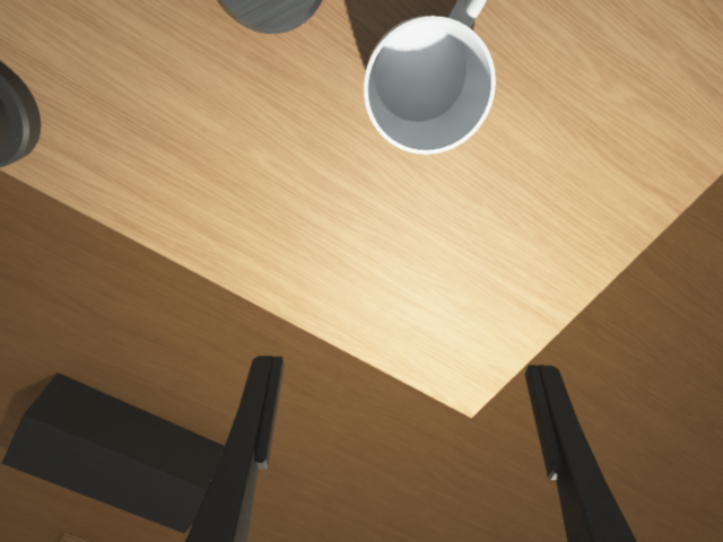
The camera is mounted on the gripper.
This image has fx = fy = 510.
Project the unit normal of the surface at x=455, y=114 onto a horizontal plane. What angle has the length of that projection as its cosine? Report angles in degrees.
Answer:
7°.
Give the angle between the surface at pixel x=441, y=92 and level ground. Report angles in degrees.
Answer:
0°.
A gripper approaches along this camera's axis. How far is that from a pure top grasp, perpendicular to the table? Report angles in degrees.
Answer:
28°.
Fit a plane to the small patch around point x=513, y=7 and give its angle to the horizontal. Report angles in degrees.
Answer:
0°.
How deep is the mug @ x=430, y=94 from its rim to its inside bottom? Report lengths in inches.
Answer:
3in.
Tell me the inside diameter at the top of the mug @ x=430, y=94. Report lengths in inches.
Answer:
3in.
